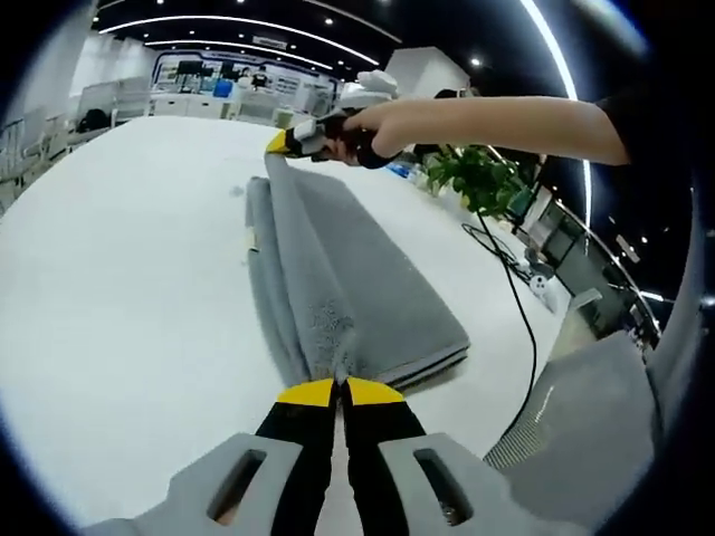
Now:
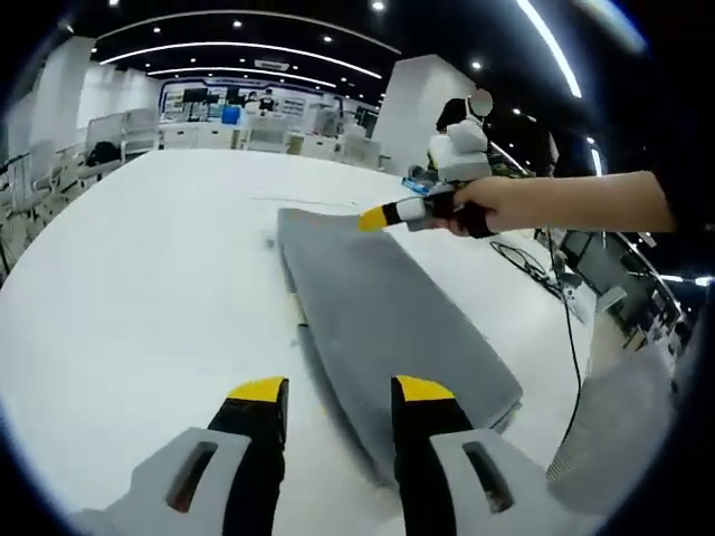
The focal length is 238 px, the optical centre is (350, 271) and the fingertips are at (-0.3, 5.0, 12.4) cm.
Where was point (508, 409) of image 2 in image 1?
[451, 354]
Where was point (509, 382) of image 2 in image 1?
[458, 333]
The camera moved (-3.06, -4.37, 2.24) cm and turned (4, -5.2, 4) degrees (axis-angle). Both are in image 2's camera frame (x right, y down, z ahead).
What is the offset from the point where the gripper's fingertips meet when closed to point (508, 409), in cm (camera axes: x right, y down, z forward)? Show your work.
Same point in image 1: (451, 354)
Lens distortion: too large to triangulate
Depth: about 15.2 cm
Right of the camera: about 14.3 cm
Down from the camera: about 12.5 cm
From the fingertips = (right, down, depth) - fingertips = (14.3, 12.5, 15.2) - (-0.3, 5.0, 12.4) = (14.6, 7.5, 2.8) cm
Between the fingers? no
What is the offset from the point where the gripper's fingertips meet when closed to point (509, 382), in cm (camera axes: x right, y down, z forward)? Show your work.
Same point in image 1: (458, 333)
Lens distortion: too large to triangulate
Depth: about 18.0 cm
Right of the camera: about 16.1 cm
Down from the camera: about 11.2 cm
From the fingertips = (right, down, depth) - fingertips = (16.1, 11.2, 18.0) - (-0.3, 5.0, 12.4) = (16.4, 6.2, 5.6) cm
Between the fingers? no
